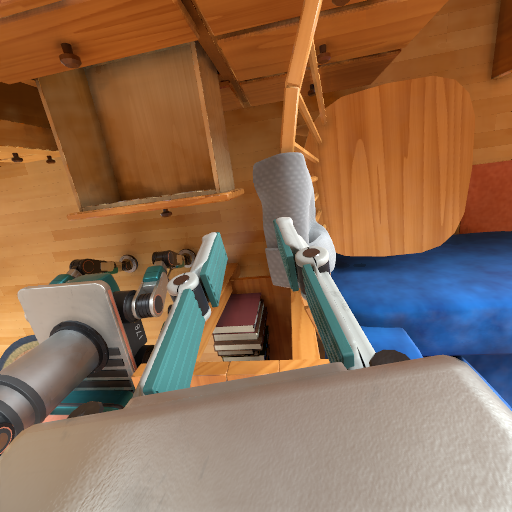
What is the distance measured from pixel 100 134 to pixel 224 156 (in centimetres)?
39.9

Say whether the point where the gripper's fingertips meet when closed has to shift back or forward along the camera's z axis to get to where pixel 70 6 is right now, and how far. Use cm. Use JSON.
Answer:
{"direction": "forward", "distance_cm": 17.5}

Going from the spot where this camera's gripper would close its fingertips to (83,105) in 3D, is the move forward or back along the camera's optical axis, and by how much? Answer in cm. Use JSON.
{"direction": "forward", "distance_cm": 51.8}

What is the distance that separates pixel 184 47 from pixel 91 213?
500 mm

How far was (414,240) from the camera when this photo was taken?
67.1 cm

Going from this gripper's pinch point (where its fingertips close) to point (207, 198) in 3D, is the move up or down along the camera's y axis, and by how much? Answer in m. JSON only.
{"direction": "up", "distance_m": 0.131}

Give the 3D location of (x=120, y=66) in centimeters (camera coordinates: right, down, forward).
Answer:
(-37.6, -52.6, 69.1)

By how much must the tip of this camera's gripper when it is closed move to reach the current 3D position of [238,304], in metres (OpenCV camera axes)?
(-0.064, 0.193, 0.803)

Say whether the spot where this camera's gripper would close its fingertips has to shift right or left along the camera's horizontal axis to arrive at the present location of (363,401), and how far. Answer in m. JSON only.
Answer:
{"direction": "right", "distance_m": 0.023}

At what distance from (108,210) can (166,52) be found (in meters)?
0.453

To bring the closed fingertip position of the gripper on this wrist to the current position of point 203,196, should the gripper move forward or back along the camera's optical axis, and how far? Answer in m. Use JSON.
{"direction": "forward", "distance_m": 0.414}

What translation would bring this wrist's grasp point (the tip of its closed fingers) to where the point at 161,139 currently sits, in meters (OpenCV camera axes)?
(-0.276, -0.342, 0.566)

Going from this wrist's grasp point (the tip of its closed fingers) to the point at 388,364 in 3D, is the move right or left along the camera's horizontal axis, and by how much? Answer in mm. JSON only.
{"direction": "right", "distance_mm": 31}

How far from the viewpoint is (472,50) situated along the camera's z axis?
881 mm

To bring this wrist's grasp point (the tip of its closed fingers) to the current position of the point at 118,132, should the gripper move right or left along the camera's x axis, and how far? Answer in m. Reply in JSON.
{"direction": "left", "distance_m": 0.408}

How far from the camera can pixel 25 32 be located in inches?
15.18

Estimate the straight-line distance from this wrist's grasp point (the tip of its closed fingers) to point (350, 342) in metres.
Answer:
0.106

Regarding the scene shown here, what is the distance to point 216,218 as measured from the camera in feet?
3.874

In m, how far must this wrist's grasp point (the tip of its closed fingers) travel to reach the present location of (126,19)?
0.468

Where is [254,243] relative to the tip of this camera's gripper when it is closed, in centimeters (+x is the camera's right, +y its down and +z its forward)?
(-0.3, -5.7, 102.4)
